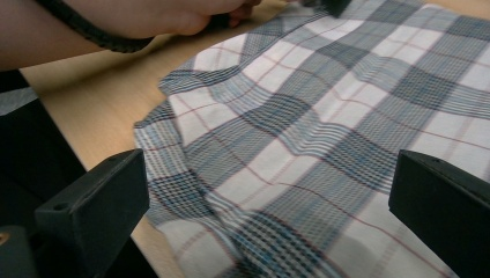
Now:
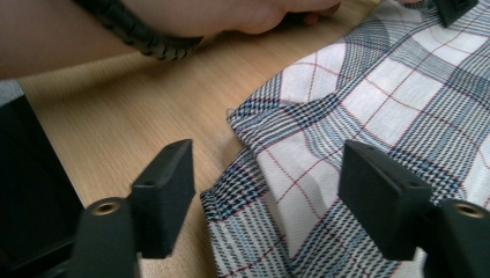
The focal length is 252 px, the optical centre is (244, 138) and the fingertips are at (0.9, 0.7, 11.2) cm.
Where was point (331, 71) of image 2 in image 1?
[234, 51]
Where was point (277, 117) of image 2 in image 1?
[189, 79]
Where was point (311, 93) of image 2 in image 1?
[218, 65]
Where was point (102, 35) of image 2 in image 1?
[71, 34]
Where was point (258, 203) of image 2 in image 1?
[168, 121]
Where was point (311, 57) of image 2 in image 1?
[219, 44]
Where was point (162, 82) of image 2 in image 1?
[124, 73]
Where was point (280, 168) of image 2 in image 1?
[185, 105]
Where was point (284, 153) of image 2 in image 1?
[190, 98]
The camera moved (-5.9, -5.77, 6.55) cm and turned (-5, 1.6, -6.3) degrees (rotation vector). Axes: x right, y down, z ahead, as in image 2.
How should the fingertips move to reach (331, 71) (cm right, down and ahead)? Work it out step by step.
In image 1: (234, 51)
Lens distortion: small
Corrected for the turn = (234, 51) rotated by (5, -1.6, 6.3) degrees = (238, 24)
Parallax in x = 238 − 331 = -93 px
Pixels from centre = 238 − 244 = -6 px
Depth = (focal length × move right − pixels from centre × move ahead) / parallax = (252 × (-5.9) − (-6) × 6.55) / (-93) = (-1486.8 − (-39.3)) / (-93) = -1447.5 / (-93) = 15.6 cm
Right of the camera = (x − centre x) × depth / focal length = (331 − 244) × 15.6 / 252 = 5.4 cm
Down from the camera = (y − centre y) × depth / focal length = (71 − 138) × 15.6 / 252 = -4.1 cm
From the fingertips = (right, down, depth) − fingertips = (5.4, -4.1, 15.6) − (0.9, 0.7, 11.2) = (4.5, -4.8, 4.4) cm
Would closing now pinch that exact spot? no
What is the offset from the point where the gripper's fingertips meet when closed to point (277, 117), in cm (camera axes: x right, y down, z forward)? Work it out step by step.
In image 1: (189, 79)
Lens distortion: small
Corrected for the turn = (189, 79) rotated by (5, -1.6, 6.3) degrees = (188, 49)
Parallax in x = 188 − 277 = -89 px
Pixels from centre = 188 − 244 = -56 px
Depth = (focal length × move right − pixels from centre × move ahead) / parallax = (252 × (-5.9) − (-56) × 6.55) / (-89) = (-1486.8 − (-366.8)) / (-89) = -1120 / (-89) = 12.6 cm
Right of the camera = (x − centre x) × depth / focal length = (277 − 244) × 12.6 / 252 = 1.7 cm
Down from the camera = (y − centre y) × depth / focal length = (117 − 138) × 12.6 / 252 = -1.0 cm
From the fingertips = (right, down, depth) − fingertips = (1.7, -1.0, 12.6) − (0.9, 0.7, 11.2) = (0.8, -1.7, 1.4) cm
Would closing now pinch that exact spot? no
